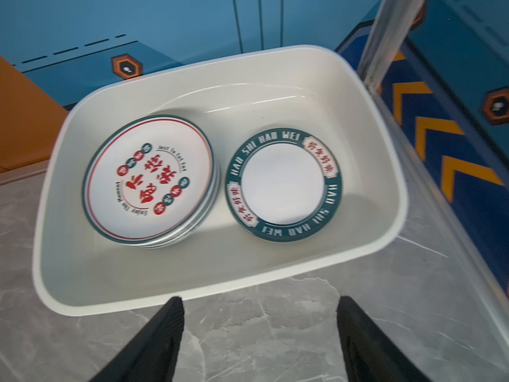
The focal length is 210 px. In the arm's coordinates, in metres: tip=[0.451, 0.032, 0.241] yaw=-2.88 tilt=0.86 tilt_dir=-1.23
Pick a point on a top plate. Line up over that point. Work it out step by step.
Top plate: pixel (150, 167)
Spot straight below the gripper: (273, 287)
Error right in the picture ≈ -0.194 m
Error up in the picture ≈ 0.170 m
Picture right, in the arm's axes = (cos(yaw), sin(yaw)) = (cos(-2.88), sin(-2.88)) = (-0.966, -0.259)
Picture up, in the arm's axes = (-sin(yaw), cos(yaw)) = (0.259, -0.966)
Move = error right × picture right + error up × picture up = -0.194 × (-0.966, -0.259) + 0.170 × (0.259, -0.966) = (0.231, -0.114) m
New position = tip + move = (0.451, 0.032) + (0.231, -0.114) = (0.682, -0.082) m
Distance to move = √(0.231² + (-0.114)²) = 0.258 m
Lined up before moving (within 0.02 m)? 0.258 ≥ 0.02, so no
